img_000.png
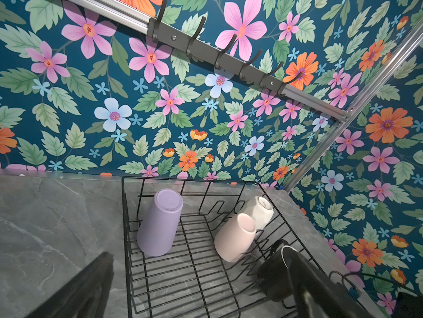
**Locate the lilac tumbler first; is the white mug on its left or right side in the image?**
right

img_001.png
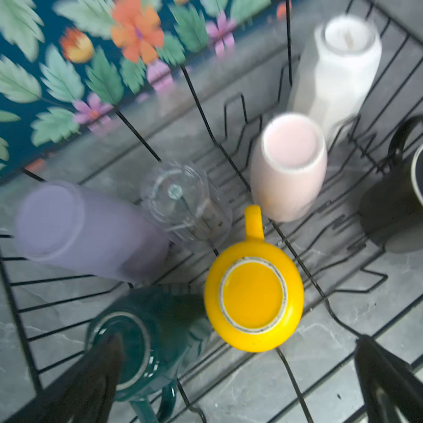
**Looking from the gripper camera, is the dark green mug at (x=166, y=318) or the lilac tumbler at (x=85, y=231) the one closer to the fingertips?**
the dark green mug

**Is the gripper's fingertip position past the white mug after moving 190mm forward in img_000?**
no

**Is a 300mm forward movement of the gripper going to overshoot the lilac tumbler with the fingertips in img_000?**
yes

